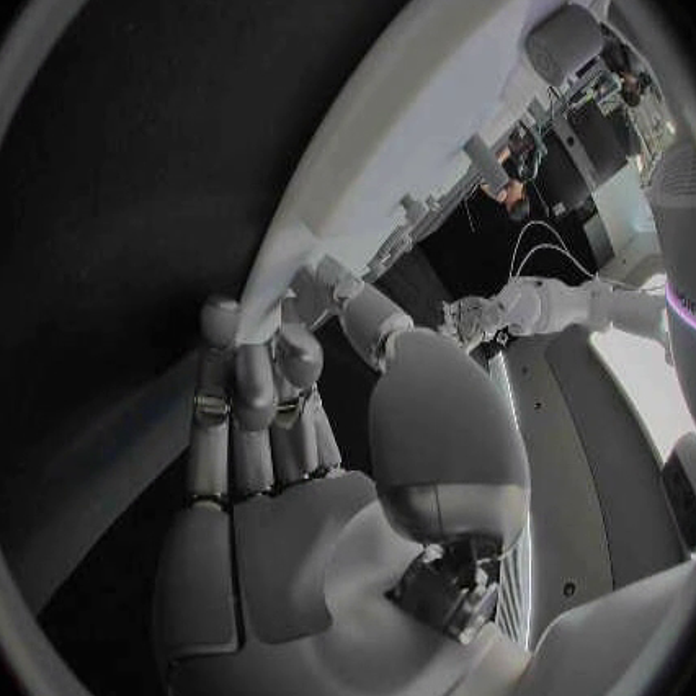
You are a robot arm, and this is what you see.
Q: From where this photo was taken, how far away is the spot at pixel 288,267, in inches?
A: 4.1 in
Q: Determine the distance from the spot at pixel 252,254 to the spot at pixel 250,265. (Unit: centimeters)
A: 0.7 cm
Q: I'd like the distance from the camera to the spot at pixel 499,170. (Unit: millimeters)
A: 113 mm
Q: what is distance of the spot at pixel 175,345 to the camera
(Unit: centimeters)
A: 8.0 cm
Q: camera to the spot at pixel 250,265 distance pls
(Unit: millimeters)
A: 88 mm
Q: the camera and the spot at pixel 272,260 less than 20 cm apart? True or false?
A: True
